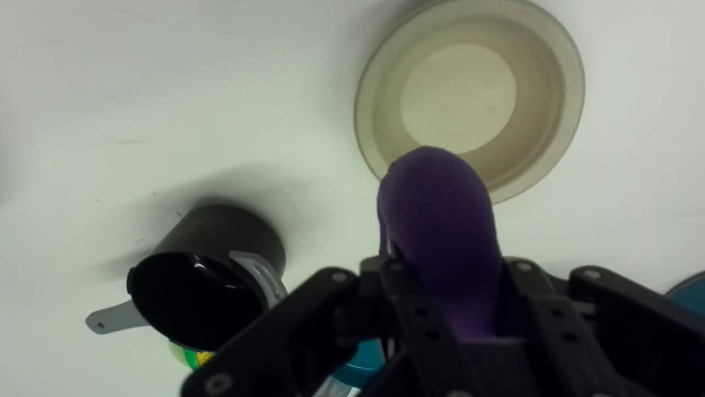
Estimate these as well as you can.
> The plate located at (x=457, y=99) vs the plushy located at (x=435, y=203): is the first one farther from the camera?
yep
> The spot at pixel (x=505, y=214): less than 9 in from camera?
nope
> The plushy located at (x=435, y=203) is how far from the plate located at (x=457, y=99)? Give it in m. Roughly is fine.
0.20
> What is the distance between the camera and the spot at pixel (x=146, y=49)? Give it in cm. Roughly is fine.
31
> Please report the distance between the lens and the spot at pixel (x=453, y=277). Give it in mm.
135
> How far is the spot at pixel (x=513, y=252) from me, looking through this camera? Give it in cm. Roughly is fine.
39
